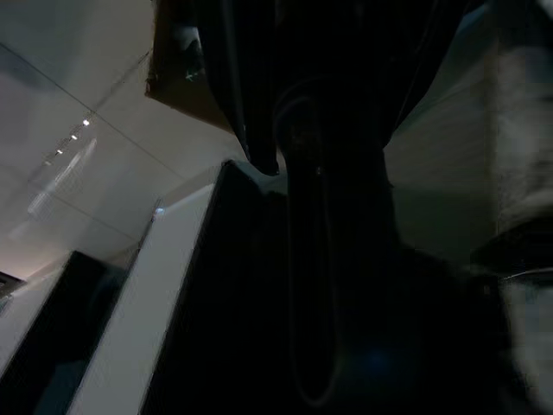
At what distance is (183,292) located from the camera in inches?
32.76

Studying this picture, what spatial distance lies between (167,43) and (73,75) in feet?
1.26

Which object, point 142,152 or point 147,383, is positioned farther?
point 142,152

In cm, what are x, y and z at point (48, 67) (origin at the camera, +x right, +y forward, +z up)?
(-60.4, 90.2, 38.6)

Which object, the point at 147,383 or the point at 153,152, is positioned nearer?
the point at 147,383

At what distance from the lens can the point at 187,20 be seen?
67.2cm

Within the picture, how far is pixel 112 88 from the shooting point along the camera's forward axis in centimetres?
92.5

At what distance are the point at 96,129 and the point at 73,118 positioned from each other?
0.07 metres

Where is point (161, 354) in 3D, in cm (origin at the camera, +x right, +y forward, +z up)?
(-25.8, 76.0, -31.6)

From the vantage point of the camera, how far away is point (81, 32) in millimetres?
822

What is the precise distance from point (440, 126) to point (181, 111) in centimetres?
65.1

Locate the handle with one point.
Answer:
(333, 225)

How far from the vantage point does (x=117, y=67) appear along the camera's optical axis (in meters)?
0.88

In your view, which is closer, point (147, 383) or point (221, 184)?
point (147, 383)

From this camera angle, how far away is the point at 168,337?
0.78 metres

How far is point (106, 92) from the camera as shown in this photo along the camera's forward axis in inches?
36.79

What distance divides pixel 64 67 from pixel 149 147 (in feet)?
0.98

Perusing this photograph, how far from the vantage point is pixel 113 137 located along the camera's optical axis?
3.485 feet
